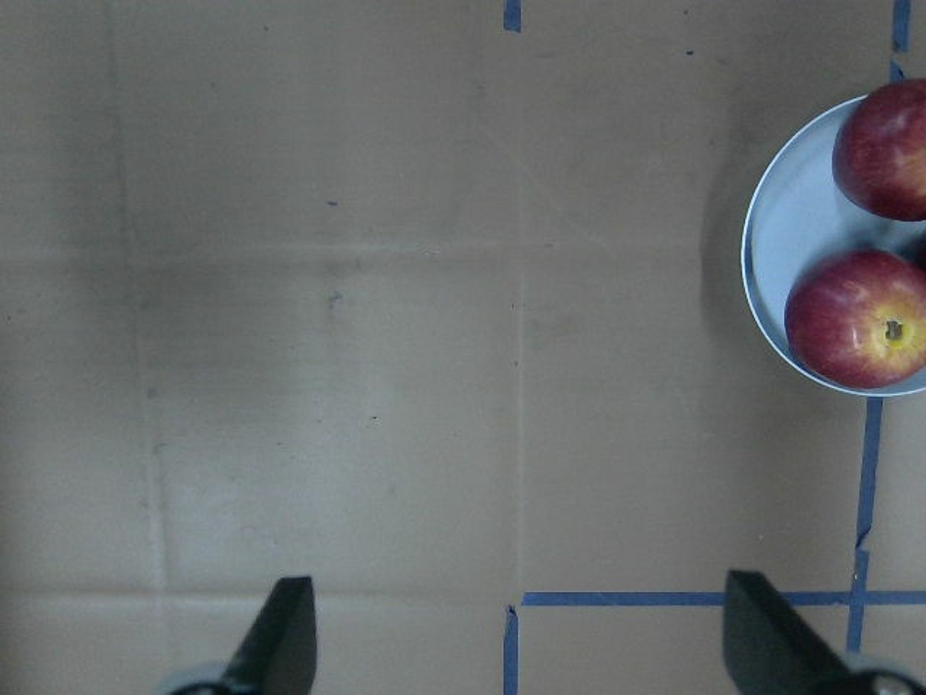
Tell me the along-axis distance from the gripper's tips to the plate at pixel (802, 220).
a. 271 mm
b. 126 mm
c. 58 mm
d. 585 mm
a
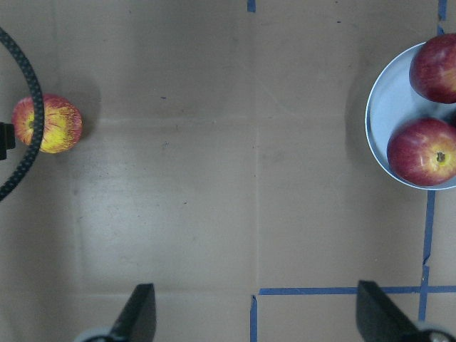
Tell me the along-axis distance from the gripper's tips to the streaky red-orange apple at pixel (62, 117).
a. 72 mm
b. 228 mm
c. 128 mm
b
